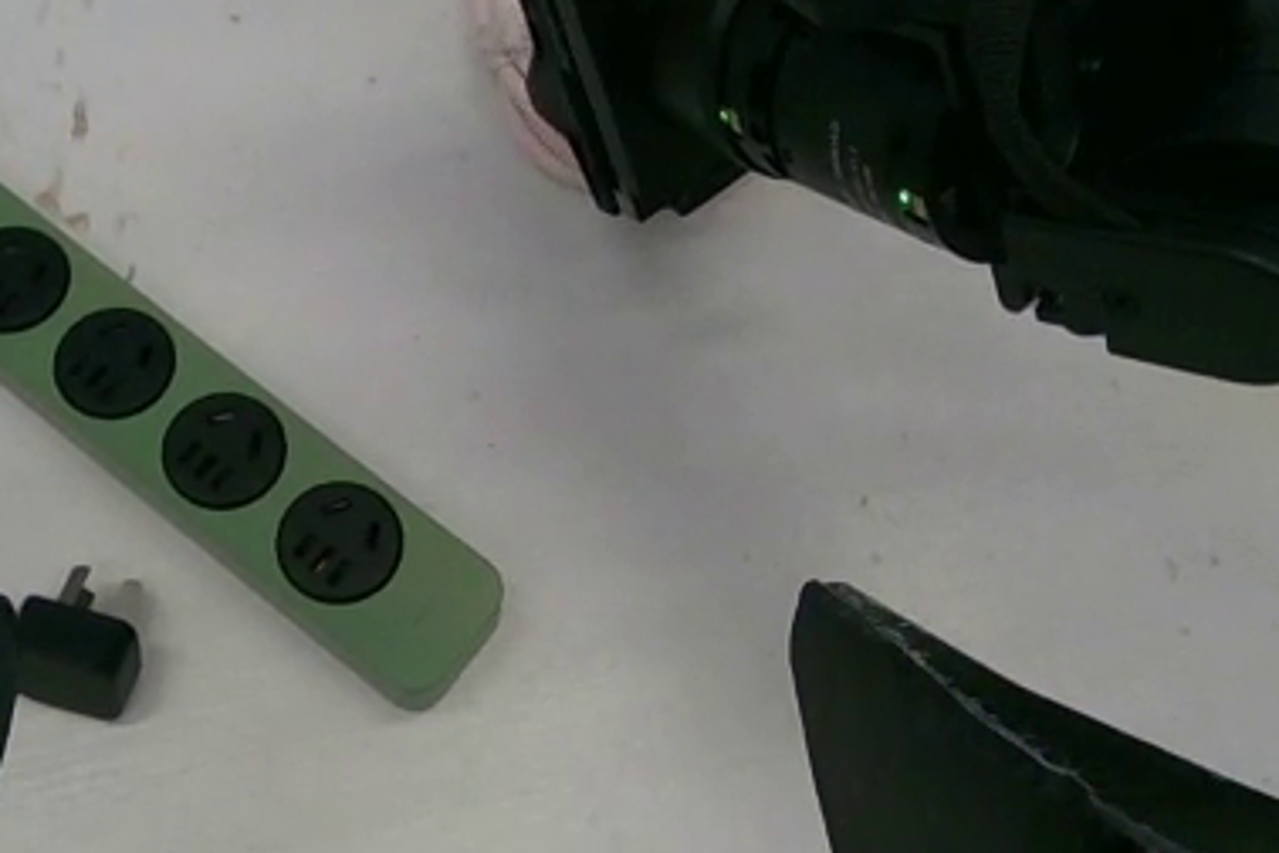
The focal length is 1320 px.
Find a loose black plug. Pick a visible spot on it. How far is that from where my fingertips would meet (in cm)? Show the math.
Where the fingertips would meet: at (408, 605), depth ≈ 14.8 cm
Loose black plug: at (76, 648), depth ≈ 36.3 cm
Ahead = object depth − fingertip depth = 36.3 − 14.8 = 21.5 cm
Right of the fingertips ≈ -10.4 cm
Down from the fingertips ≈ 4.8 cm
Total distance = √(ahead² + right² + down²) = √(21.5² + (-10.4)² + 4.8²) = 24.4 cm
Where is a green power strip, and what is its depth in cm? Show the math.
Position in the image: (174, 458)
Edges: (116, 473), (212, 354)
Span in the image = √((212 − 116)² + (473 − 354)²) = 153 px
Physical span ≈ 4.6 cm
Depth = focal length × physical span / span in the image = 1320 × 4.6 / 153 = 39.7 cm
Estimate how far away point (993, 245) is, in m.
0.266
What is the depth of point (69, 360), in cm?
39.7
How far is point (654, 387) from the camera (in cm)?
43.8
